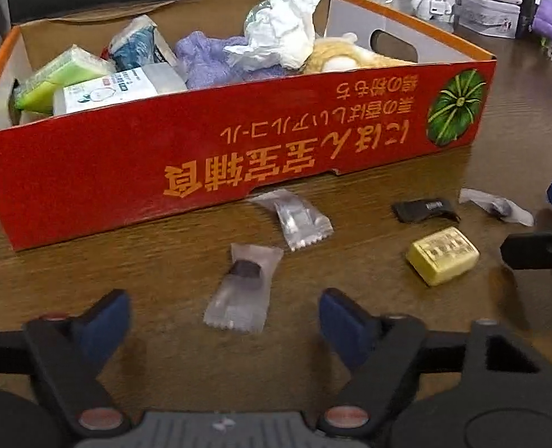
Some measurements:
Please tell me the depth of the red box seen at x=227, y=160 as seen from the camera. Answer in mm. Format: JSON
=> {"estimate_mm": 207}
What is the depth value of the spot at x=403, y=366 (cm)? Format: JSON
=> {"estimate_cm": 8.0}
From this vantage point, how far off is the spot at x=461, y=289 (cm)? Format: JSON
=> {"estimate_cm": 19.0}
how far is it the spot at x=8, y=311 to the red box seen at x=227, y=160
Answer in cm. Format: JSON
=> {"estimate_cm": 13.1}
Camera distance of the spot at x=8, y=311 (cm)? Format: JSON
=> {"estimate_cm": 16.2}
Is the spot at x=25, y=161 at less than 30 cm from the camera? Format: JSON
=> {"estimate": true}
